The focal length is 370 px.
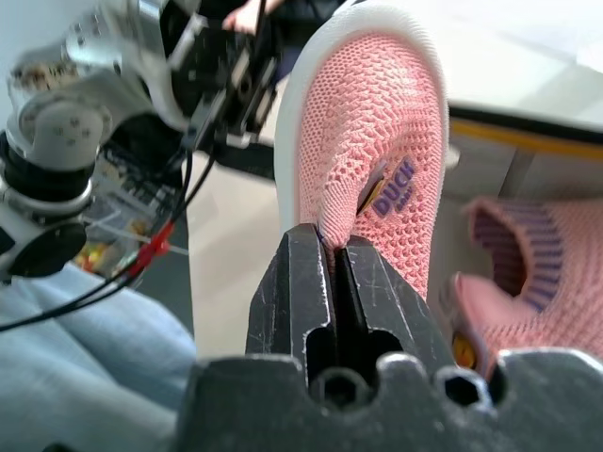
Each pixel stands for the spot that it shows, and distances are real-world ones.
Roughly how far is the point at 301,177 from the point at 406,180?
0.104 ft

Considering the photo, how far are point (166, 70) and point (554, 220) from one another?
0.220 m

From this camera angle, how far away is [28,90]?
0.737 feet

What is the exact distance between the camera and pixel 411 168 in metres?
0.111

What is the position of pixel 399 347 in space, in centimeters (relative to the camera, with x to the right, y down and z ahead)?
(1.6, 1.9, 5.8)

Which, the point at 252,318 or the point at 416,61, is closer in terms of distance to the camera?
the point at 252,318

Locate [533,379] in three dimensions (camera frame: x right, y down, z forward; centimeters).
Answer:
(2.9, 1.9, 4.5)

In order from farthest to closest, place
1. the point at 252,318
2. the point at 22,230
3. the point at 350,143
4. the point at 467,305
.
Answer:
the point at 22,230 > the point at 467,305 > the point at 350,143 > the point at 252,318

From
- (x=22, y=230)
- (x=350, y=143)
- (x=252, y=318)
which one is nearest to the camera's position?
(x=252, y=318)

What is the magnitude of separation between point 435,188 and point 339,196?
3.9cm

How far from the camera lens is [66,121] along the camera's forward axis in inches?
9.39

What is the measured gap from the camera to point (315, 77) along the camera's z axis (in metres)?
0.109

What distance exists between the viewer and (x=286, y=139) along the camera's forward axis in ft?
0.363

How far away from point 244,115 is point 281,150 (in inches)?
4.10

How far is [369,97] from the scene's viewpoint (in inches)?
4.13

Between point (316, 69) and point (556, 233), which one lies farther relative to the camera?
point (556, 233)

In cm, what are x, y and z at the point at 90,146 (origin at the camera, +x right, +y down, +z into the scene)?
(-14.6, -5.7, 26.2)

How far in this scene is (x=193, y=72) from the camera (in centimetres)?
19.6

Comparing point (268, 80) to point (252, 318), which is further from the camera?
point (268, 80)

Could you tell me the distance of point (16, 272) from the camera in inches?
11.77

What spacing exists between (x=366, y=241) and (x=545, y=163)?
183mm

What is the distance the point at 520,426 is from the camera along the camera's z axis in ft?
0.134

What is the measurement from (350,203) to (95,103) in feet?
0.704
